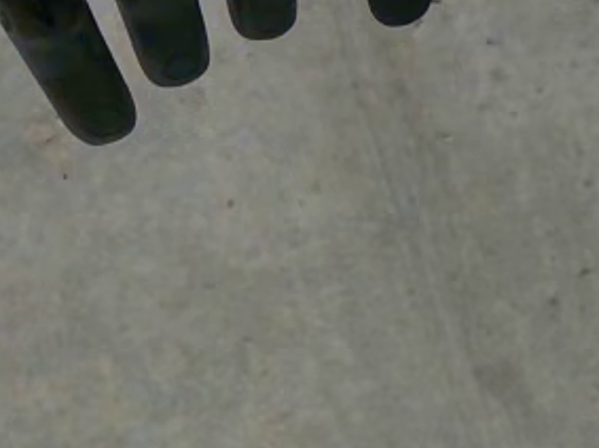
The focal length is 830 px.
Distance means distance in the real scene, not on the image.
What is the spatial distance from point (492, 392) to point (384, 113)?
253mm

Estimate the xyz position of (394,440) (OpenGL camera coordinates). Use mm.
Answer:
(80, -182, -683)

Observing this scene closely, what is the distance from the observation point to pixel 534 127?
0.71m

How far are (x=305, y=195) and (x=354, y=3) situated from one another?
16.1 centimetres

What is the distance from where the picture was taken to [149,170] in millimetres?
672

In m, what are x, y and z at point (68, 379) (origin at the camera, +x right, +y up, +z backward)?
(-0.175, -0.121, -0.658)

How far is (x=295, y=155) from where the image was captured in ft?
2.25

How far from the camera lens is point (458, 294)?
27.36 inches

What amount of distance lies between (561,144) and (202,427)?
38.7cm

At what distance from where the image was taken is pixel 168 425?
66.4 cm

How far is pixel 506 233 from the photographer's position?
703mm

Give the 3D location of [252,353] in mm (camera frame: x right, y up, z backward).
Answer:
(-36, -105, -674)

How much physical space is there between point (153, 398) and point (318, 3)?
341 millimetres

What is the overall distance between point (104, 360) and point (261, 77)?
25.3cm

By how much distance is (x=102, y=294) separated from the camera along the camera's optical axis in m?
0.66

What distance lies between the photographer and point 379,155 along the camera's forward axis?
693 mm

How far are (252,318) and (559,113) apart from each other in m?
0.32

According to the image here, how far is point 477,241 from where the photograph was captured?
0.70m
